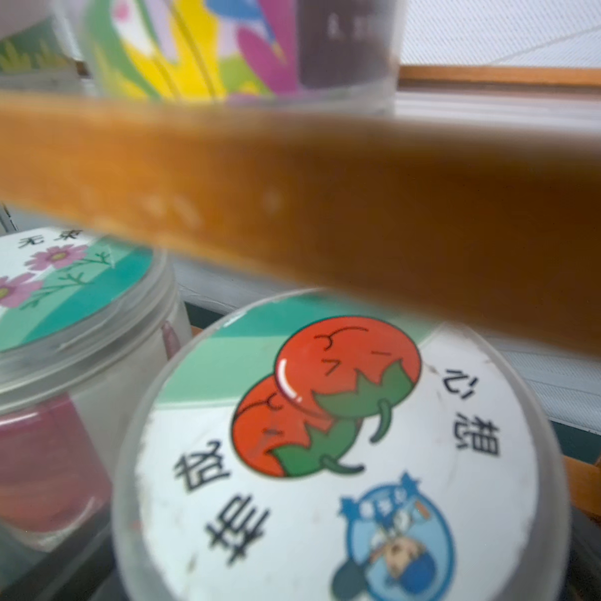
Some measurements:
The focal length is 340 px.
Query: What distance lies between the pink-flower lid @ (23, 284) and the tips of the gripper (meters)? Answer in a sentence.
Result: From the fingertips, the distance to the pink-flower lid @ (23, 284) comes to 0.110 meters.
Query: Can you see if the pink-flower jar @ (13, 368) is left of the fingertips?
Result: Yes.
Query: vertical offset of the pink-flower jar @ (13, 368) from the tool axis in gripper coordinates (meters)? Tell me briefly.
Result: Move the gripper 0.032 meters up.
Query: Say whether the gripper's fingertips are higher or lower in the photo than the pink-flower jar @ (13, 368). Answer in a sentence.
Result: In the photo, the gripper's fingertips appear lower than the pink-flower jar @ (13, 368).
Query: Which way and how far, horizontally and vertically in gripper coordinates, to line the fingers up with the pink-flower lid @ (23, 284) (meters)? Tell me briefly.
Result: Move 0.097 meters left and 0.043 meters up.
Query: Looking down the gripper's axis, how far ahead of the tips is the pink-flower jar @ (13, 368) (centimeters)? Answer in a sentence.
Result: The forward distance from the fingertips along the gripper's pointing direction to the pink-flower jar @ (13, 368) is 0.7 centimeters.
